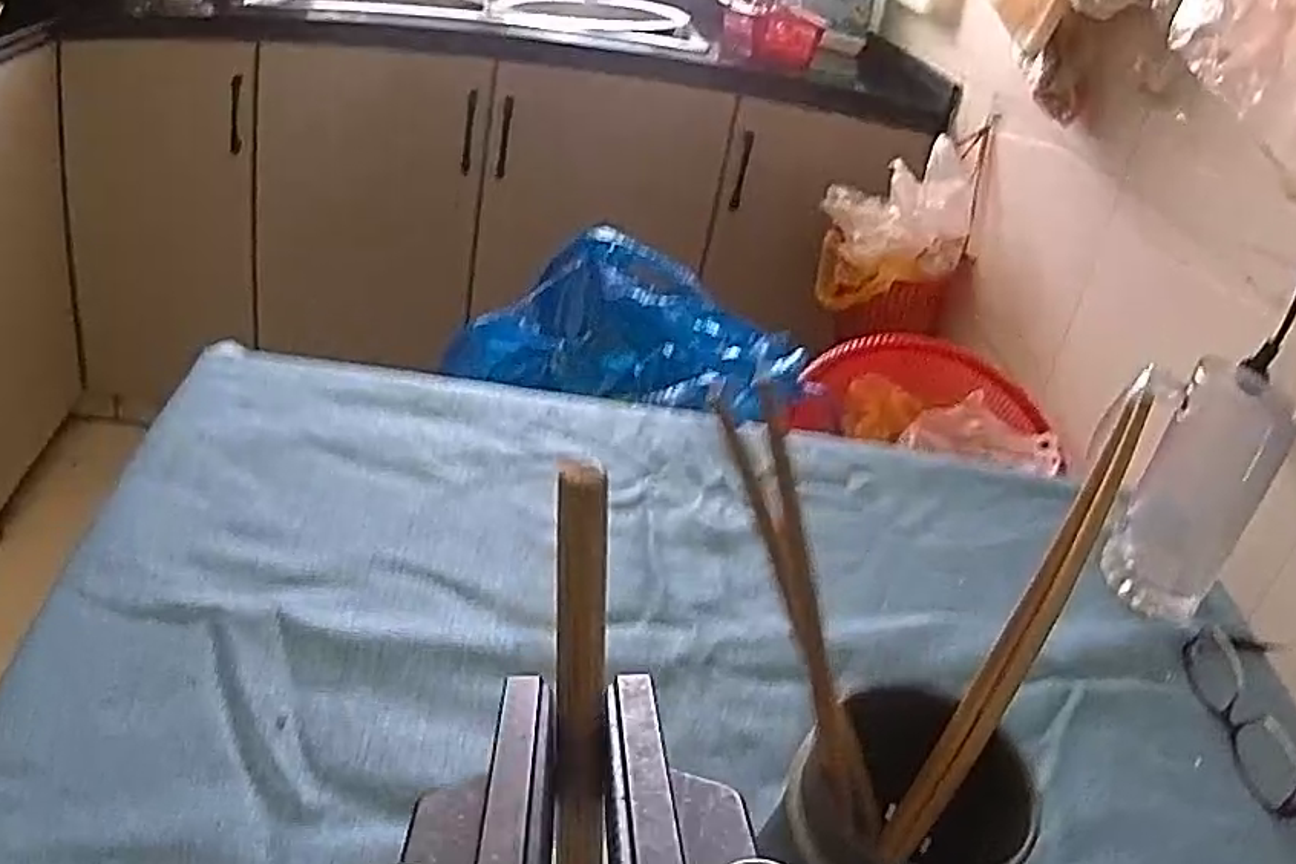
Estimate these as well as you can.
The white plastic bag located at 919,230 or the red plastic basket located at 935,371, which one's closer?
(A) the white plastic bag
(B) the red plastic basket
B
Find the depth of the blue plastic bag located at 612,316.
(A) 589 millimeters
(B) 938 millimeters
B
